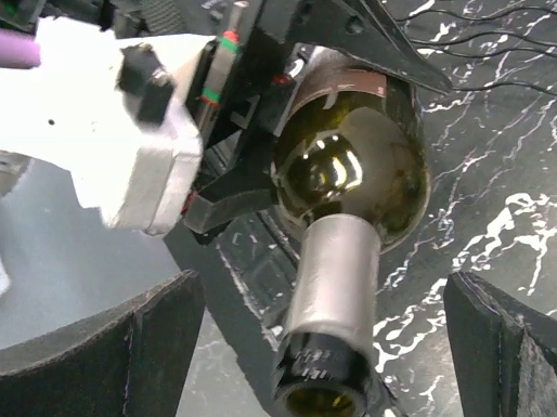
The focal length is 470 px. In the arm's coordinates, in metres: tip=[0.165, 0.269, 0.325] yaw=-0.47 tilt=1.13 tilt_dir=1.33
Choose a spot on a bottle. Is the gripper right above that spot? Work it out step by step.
Bottle: at (350, 170)
Where the gripper would land: (324, 280)
Gap right in the image ≈ -0.004 m
Gap up in the image ≈ 0.045 m
Image right, in the arm's axes = (cos(yaw), sin(yaw)) = (cos(-0.47), sin(-0.47)) = (0.892, -0.453)
Image up, in the arm's axes = (-sin(yaw), cos(yaw)) = (0.453, 0.892)
Move = gap right × image right + gap up × image up = -0.004 × (0.892, -0.453) + 0.045 × (0.453, 0.892) = (0.017, 0.042) m
New position = tip + move = (0.165, 0.269) + (0.017, 0.042) = (0.182, 0.311) m
Length of the move = √(0.017² + 0.042²) = 0.045 m
Lined up (within 0.02 m)? 0.045 ≥ 0.02, so no
